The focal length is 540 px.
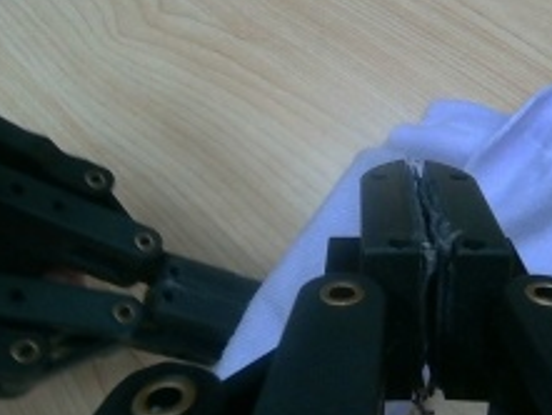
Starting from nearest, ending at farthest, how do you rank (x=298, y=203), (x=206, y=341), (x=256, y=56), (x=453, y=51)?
(x=206, y=341) < (x=298, y=203) < (x=453, y=51) < (x=256, y=56)

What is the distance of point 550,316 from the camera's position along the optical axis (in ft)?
0.21

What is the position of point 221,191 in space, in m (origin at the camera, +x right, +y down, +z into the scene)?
(-0.021, -0.007, 0.228)

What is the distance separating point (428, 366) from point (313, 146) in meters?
0.15

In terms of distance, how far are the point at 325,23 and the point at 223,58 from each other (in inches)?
2.11

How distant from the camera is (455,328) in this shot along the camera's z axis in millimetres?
77

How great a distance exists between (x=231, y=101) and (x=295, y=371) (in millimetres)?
206

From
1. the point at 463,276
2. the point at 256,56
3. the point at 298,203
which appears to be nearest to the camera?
the point at 463,276

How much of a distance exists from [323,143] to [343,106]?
0.84 inches

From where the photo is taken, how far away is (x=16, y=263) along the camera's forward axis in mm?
156

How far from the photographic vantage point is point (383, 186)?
9.7 centimetres

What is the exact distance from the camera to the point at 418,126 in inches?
8.06

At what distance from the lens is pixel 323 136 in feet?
0.75

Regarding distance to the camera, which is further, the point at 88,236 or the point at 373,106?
the point at 373,106

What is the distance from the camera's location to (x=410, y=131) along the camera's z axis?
20.2cm

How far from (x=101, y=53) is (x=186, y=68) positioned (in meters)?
0.05

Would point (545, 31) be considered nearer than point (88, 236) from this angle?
No

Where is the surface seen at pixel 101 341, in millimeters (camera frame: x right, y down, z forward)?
(-41, 32, 139)

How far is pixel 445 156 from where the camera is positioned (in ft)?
0.64

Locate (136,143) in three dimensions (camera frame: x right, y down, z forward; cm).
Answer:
(-6.1, -2.9, 25.4)

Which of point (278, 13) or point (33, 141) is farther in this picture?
point (278, 13)

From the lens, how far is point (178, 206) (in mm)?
229

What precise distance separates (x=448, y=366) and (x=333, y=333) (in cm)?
2.5
